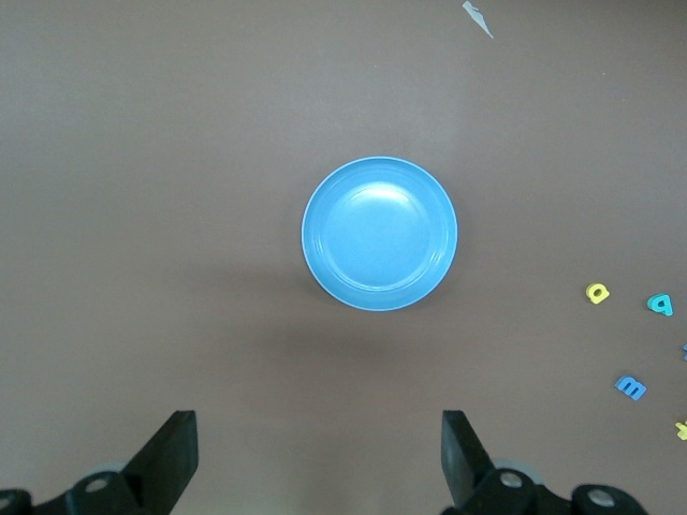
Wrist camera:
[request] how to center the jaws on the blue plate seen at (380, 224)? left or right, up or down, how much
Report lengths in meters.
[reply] right by 0.053 / up by 0.077
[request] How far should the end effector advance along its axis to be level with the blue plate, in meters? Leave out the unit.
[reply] 0.386
